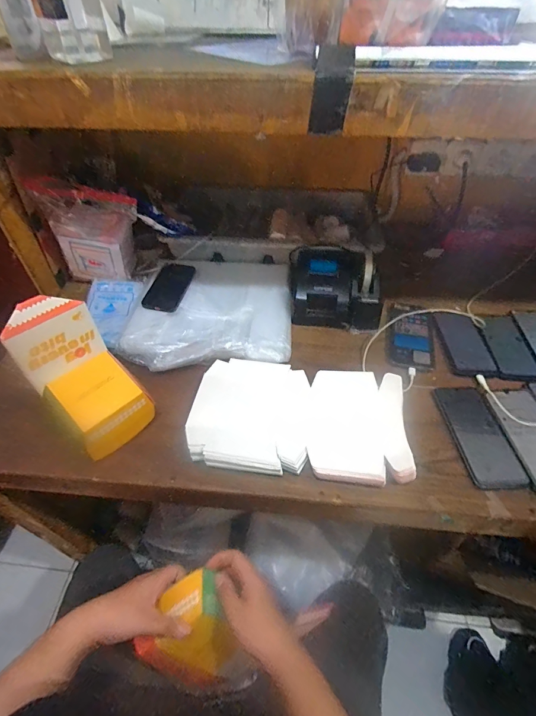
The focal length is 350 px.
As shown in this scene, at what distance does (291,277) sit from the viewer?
740 millimetres

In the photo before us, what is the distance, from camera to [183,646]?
457 mm

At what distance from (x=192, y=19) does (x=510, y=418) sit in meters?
0.880

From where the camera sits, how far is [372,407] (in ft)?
1.807

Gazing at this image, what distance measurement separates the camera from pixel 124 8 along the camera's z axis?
604mm

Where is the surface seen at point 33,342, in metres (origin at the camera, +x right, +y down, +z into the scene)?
(-0.311, -0.021, 0.448)

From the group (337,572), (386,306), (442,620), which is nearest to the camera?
(386,306)

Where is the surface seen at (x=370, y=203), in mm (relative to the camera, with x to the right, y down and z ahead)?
(252, -381, 847)

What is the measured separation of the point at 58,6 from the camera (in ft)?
1.299

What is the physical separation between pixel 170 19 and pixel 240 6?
12.9cm

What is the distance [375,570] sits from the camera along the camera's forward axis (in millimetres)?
831

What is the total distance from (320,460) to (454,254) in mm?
642

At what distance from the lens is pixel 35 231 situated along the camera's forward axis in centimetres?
65.9

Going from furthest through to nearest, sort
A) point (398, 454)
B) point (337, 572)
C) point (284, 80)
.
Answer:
point (337, 572) > point (398, 454) > point (284, 80)

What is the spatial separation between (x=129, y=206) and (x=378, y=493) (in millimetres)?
657

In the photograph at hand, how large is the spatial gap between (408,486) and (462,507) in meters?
0.070

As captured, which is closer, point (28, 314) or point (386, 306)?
point (28, 314)

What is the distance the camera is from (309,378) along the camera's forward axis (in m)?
0.592

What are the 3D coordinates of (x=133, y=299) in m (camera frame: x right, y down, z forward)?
(-0.282, -0.123, 0.711)

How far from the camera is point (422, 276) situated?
85.6 centimetres

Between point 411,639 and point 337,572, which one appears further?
point 411,639

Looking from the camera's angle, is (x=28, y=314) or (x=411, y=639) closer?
(x=28, y=314)

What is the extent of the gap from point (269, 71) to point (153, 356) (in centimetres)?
44.5
